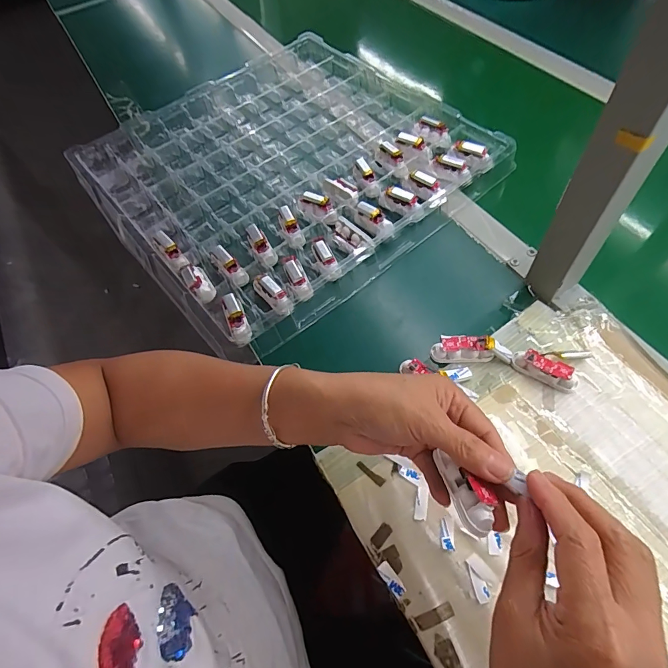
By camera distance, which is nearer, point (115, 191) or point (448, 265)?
point (448, 265)

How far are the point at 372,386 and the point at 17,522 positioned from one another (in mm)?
214

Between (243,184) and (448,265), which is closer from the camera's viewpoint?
(448,265)

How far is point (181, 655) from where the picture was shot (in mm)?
258

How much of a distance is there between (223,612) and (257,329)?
25.9 cm

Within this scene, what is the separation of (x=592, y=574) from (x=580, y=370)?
25.0 centimetres

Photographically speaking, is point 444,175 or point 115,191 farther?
point 115,191

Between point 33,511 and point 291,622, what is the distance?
0.876ft

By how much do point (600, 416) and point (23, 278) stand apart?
198.6 centimetres

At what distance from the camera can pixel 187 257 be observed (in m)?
0.494

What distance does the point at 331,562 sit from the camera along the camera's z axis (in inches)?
21.67

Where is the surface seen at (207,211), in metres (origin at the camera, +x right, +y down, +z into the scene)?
(-0.168, -0.163, 0.547)

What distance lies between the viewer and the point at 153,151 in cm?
61.3

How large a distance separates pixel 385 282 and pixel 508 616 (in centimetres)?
34.4

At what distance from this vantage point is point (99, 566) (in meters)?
0.253

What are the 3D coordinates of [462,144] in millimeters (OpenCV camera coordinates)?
(175, -254, 537)

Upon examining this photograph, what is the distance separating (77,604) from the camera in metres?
0.227

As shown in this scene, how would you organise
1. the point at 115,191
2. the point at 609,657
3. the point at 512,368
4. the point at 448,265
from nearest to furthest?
the point at 609,657
the point at 512,368
the point at 448,265
the point at 115,191

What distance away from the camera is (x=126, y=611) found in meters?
0.248

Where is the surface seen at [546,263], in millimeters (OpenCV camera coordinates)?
(225, -74, 411)

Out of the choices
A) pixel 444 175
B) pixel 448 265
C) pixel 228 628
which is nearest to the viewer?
pixel 228 628

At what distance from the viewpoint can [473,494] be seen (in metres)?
0.240

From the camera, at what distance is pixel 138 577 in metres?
0.268
